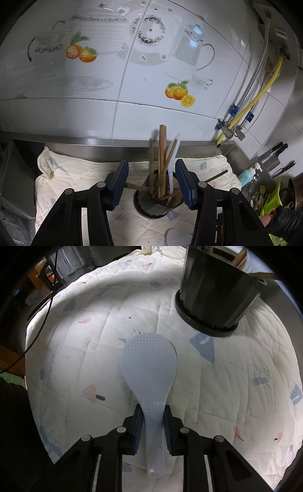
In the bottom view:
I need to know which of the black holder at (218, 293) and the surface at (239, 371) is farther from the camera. surface at (239, 371)
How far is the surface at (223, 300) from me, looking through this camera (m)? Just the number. 0.080
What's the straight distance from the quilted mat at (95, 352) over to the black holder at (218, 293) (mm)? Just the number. 159
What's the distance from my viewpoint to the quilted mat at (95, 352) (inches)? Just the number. 5.4
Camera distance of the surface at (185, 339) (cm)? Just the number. 13.6
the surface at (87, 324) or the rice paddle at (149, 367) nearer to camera rice paddle at (149, 367)
